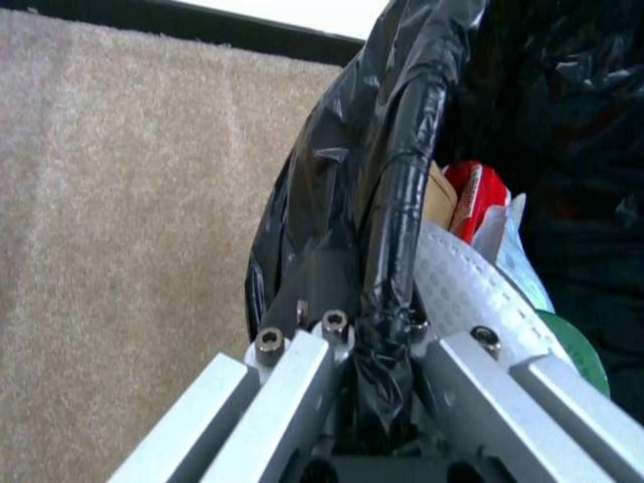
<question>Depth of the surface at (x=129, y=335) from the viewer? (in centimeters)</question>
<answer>38</answer>
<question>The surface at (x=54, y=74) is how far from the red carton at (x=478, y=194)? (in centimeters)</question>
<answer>58</answer>
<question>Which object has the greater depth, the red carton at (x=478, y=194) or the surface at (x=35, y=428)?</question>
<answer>surface at (x=35, y=428)</answer>
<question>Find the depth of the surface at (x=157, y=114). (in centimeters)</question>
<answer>50</answer>
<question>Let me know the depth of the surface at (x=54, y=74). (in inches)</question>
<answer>18</answer>
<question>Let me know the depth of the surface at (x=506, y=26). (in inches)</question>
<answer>7</answer>
